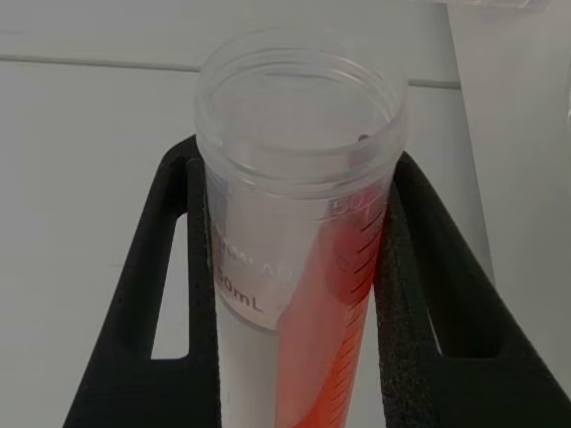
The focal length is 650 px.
Question: What's the difference between how far pixel (520, 49) is and how far pixel (406, 175) is from the camera in cm?
Answer: My estimate is 27.0 cm.

Question: Which one's further back, pixel (334, 163) or pixel (88, 226)?
Answer: Pixel (88, 226) sits farther back.

Question: Does pixel (63, 245) lie beyond 20 cm of the camera? (yes/no)
Answer: Yes.

